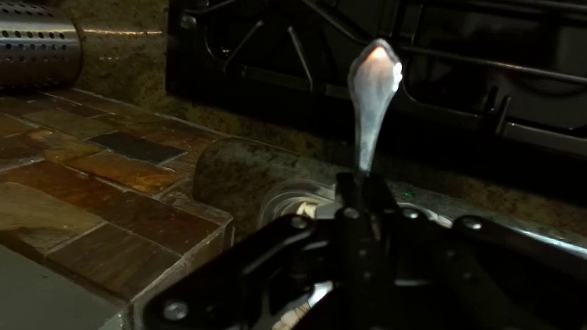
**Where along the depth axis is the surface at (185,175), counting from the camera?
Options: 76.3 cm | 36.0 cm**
36.0 cm

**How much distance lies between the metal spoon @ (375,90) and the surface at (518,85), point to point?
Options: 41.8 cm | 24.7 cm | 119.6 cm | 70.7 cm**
24.7 cm

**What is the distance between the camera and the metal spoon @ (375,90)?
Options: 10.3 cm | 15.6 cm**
15.6 cm

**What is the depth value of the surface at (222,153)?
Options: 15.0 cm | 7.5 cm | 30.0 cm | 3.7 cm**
30.0 cm

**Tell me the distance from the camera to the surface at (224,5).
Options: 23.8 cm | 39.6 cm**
39.6 cm

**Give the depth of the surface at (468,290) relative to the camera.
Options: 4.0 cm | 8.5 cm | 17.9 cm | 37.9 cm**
8.5 cm

